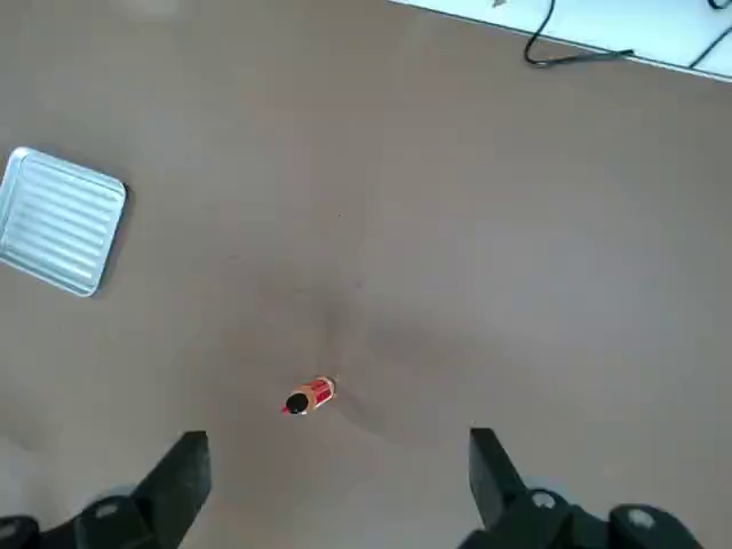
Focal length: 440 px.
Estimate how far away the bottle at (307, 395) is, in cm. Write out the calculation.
Physical size ≈ 3.3 cm
Endpoints: (302, 384), (314, 409)
Apparent size = √((314 − 302)² + (409 − 384)²) = 28 px
Depth = focal length × physical size ÷ apparent size = 440 × 3.3 ÷ 28 = 51.9 cm
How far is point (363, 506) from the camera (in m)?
0.597
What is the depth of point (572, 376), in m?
0.537
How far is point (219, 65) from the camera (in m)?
0.683
